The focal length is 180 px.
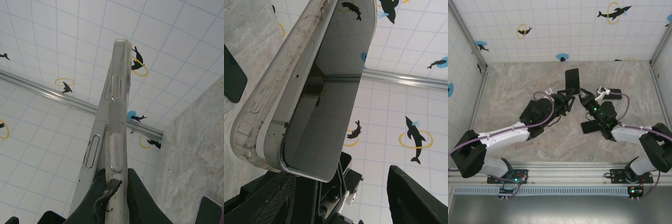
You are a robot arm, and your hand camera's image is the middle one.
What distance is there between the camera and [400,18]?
54.3 centimetres

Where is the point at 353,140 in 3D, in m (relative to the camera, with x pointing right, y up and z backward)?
(0.068, -0.109, -0.705)

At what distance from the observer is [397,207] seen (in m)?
0.08

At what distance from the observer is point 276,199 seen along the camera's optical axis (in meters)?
0.07

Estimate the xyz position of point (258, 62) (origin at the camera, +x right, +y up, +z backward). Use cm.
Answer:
(-21.8, 13.8, -51.5)

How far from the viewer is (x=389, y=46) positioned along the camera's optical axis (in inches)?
25.59

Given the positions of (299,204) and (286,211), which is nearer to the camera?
(286,211)

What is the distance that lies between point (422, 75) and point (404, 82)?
8.1 centimetres

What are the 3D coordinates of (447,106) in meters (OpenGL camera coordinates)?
(0.473, 0.023, -0.764)

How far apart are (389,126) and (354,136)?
0.491 ft

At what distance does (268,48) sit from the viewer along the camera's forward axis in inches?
22.31

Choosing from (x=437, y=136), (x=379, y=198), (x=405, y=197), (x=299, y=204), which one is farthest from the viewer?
(x=437, y=136)

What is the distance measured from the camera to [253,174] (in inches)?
23.28

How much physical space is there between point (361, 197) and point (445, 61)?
1.912 ft

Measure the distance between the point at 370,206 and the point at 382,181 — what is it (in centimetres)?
9.5

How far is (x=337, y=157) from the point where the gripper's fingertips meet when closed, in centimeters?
3.2

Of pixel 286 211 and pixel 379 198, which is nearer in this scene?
pixel 286 211

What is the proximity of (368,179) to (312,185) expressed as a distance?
0.59 meters

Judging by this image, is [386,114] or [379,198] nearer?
[379,198]

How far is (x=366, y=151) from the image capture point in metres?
0.69

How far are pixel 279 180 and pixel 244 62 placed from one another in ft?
1.47

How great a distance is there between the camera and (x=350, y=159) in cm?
21.6

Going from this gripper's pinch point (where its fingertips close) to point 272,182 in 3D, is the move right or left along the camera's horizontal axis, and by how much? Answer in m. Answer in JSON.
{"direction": "left", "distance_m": 0.029}

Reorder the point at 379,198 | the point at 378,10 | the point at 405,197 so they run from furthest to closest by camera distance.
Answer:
the point at 379,198 > the point at 378,10 > the point at 405,197

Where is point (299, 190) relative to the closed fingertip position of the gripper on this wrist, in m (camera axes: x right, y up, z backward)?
(-0.025, -0.015, -0.016)

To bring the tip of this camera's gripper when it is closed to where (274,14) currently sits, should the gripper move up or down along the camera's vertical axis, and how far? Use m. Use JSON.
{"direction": "up", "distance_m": 0.336}

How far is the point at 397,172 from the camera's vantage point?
3.17 inches
